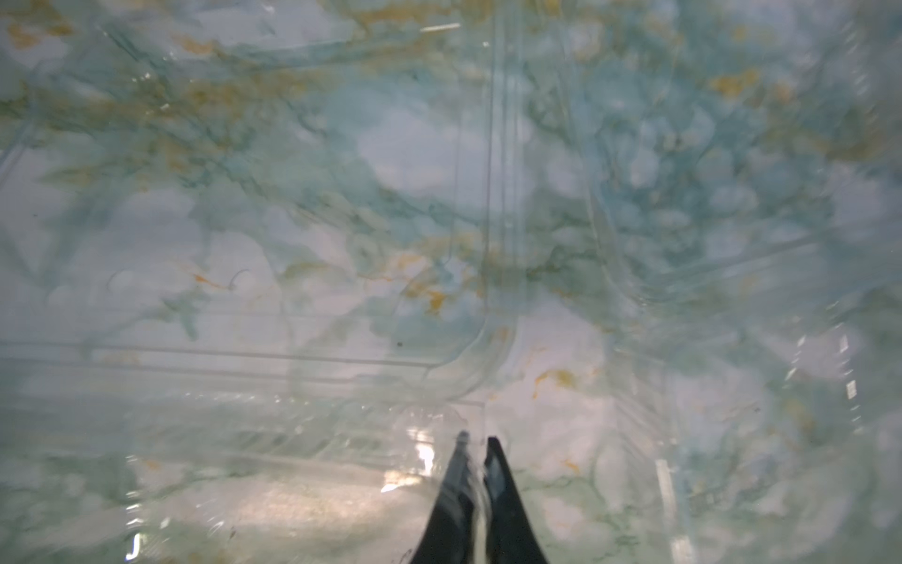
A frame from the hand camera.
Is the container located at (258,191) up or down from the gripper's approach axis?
The gripper should go up.
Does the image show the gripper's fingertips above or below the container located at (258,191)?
The gripper's fingertips appear below the container located at (258,191) in the image.
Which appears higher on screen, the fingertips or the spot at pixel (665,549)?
In the image, the fingertips appear higher than the spot at pixel (665,549).
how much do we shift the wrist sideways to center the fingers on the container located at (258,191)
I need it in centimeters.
Best guess: 9.6 cm to the left.
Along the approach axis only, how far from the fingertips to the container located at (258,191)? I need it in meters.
About 0.079 m, forward only.
